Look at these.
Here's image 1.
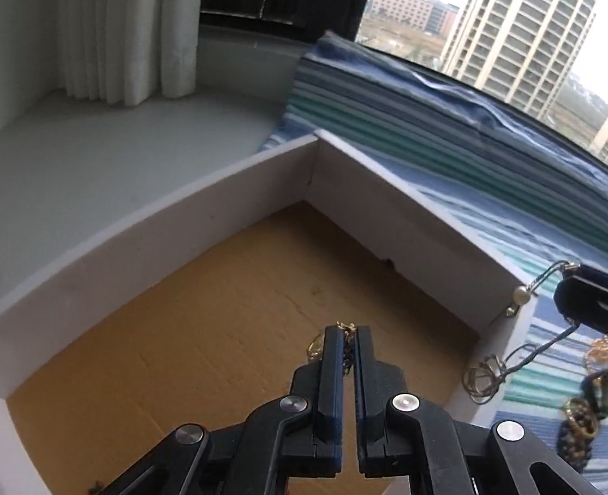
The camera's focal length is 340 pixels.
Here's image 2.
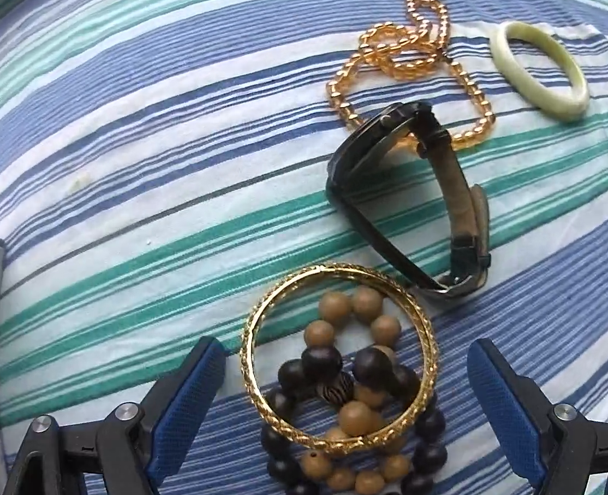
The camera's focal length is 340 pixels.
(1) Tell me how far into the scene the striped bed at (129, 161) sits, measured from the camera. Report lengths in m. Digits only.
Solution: 0.138
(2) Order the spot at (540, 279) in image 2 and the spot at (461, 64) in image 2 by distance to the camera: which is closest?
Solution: spot at (540, 279) in image 2
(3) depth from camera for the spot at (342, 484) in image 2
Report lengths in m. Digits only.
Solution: 0.098
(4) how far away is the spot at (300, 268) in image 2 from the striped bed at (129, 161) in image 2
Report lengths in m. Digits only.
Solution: 0.094
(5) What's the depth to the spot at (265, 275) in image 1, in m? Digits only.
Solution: 0.362
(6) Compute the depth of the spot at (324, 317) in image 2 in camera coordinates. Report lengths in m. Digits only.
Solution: 0.118
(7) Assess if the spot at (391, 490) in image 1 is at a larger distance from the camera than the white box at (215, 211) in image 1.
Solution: Nope.
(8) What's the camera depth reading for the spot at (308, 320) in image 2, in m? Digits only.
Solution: 0.122
